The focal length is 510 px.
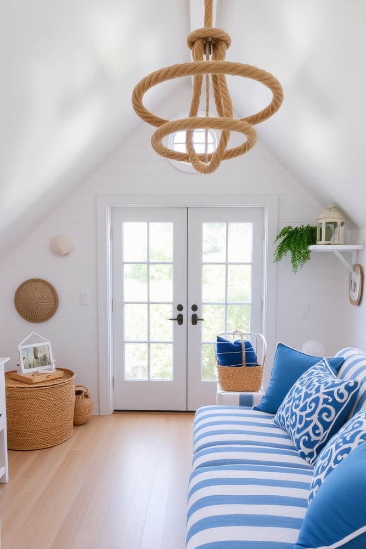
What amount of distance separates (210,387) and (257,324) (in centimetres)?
69

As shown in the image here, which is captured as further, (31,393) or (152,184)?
(152,184)

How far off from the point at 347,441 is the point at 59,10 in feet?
6.34

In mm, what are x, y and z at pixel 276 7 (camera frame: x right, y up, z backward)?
(410, 1165, -2355)

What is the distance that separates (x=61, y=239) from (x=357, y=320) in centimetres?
244

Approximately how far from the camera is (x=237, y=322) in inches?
175

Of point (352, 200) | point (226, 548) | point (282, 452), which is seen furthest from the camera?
point (352, 200)

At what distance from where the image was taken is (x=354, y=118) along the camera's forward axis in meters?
2.50

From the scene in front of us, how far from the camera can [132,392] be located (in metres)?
4.49

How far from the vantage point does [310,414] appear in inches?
90.2

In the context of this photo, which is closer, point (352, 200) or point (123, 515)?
point (123, 515)

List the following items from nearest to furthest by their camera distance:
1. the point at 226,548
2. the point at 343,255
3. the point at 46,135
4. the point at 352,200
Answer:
1. the point at 226,548
2. the point at 46,135
3. the point at 352,200
4. the point at 343,255

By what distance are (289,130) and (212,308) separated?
1.64 m

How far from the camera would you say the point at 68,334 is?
437cm

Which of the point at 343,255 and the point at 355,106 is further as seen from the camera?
the point at 343,255

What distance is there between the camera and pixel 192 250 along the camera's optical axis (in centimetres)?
441

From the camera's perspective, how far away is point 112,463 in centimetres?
339

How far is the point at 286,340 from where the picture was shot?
14.1 feet

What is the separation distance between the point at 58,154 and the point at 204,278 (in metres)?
1.72

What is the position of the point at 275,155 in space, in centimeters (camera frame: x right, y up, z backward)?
(74, 95, -420)

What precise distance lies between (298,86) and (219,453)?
6.33ft

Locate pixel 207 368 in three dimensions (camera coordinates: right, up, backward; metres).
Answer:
(0.21, -0.83, -4.47)

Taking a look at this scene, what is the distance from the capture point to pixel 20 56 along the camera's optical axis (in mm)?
2068
